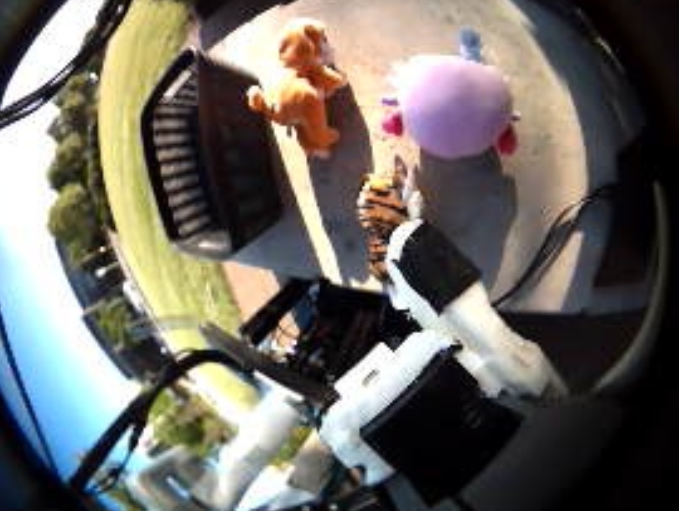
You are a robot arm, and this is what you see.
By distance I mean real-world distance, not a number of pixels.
Input: What distance is there between the spot at (222,318) and the spot at (225,280)? Roughly is fine.
Output: Approx. 86cm.
Input: Find which of the spot at (303,293) and the spot at (328,157) lies farther from the camera.
Output: The spot at (303,293).
Input: distance camera the spot at (287,273)
Roughly is fine.
Output: Approx. 46cm.
